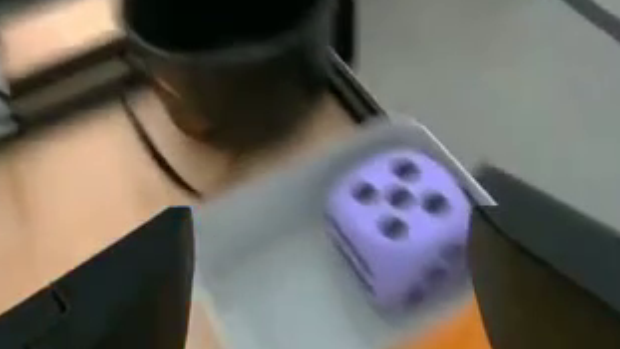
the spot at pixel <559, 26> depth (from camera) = 177 centimetres
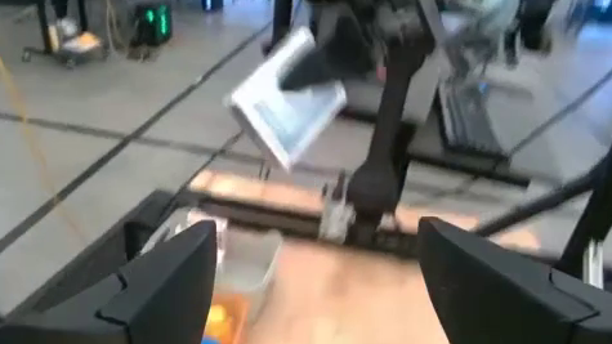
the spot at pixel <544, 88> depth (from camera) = 409 centimetres
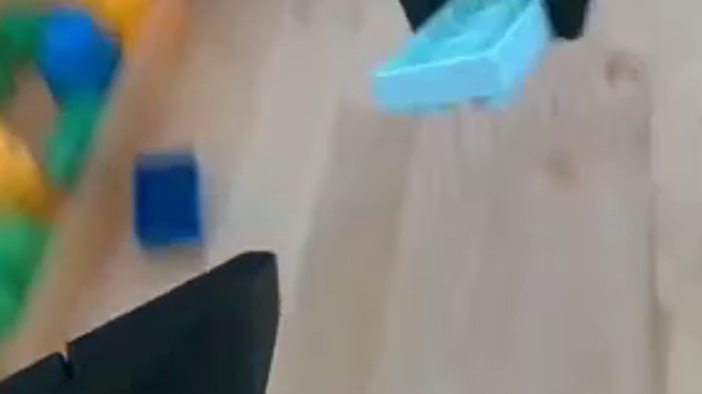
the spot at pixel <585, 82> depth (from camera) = 48 centimetres
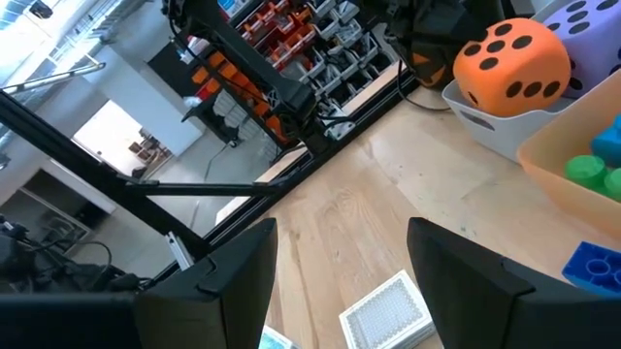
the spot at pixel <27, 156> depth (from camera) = 441 centimetres
